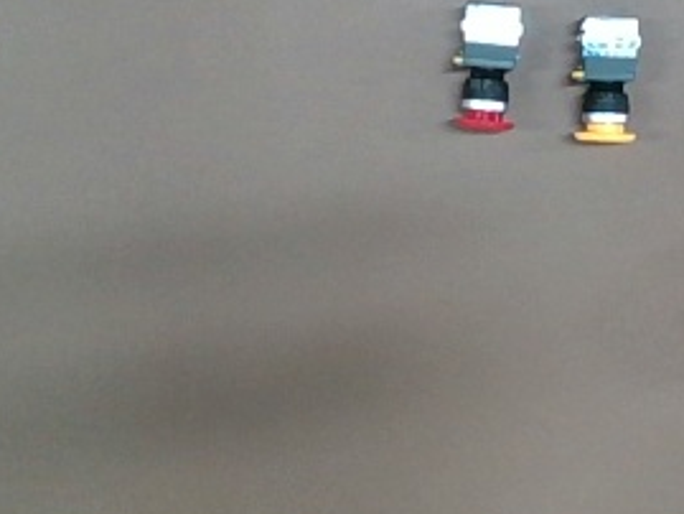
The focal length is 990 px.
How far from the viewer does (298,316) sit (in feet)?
2.179

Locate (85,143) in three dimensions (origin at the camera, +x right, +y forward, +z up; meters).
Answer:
(-0.160, 0.657, 0.073)

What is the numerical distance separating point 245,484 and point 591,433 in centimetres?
23.5

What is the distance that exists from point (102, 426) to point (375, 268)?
21.1 cm

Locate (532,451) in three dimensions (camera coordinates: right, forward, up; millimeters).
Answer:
(130, 665, -132)

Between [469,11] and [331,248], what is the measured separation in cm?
17.7

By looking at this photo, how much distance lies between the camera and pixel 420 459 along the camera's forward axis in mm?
675

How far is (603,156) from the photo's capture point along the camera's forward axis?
61.6 cm

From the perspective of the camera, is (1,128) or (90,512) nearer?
(1,128)

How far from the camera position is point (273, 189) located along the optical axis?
64.8 cm

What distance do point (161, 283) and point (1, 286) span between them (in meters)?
0.103

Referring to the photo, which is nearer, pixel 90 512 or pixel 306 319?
pixel 306 319

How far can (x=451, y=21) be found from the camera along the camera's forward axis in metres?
0.611

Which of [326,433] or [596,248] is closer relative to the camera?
[596,248]

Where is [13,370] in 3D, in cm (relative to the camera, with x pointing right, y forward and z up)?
(-21.1, 69.5, -7.3)

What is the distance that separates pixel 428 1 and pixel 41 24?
242 mm

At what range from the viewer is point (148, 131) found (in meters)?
0.650

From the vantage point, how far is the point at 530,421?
0.660 meters

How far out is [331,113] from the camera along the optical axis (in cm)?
63.3

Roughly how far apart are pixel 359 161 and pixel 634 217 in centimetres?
18.2

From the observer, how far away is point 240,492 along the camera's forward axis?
2.281 feet
